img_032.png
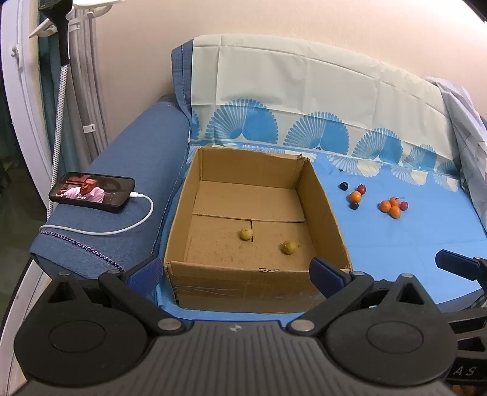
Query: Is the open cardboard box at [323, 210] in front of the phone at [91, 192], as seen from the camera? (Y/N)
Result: N.
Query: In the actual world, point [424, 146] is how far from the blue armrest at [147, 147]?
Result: Roughly 1.138 meters.
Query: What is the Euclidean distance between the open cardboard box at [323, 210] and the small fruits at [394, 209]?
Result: Roughly 0.338 meters.
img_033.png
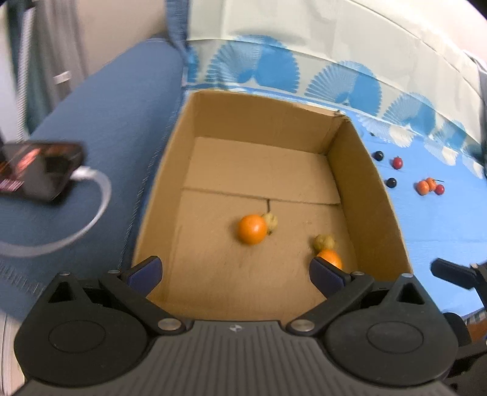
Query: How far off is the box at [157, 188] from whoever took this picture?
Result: Roughly 0.215 meters.
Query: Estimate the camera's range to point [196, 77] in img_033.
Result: Roughly 0.532 meters.
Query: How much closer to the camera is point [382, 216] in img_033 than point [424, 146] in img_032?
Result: 0.521 meters.
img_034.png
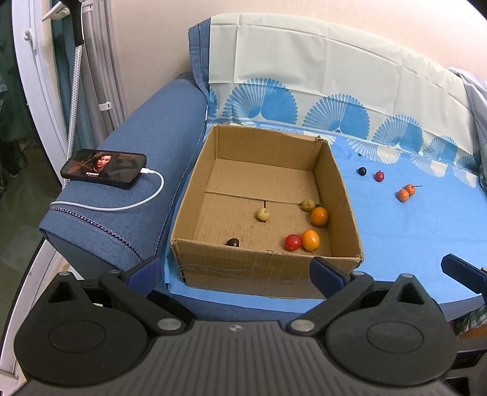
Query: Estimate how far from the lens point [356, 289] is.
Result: Roughly 0.077 meters.
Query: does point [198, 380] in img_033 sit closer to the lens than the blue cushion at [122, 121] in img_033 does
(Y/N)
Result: Y.
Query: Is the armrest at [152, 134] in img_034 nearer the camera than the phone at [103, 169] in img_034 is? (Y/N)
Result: N.
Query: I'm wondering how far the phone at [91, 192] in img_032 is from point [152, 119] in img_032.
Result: Roughly 0.373 meters.
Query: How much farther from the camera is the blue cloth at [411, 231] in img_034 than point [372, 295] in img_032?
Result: 0.391 meters.
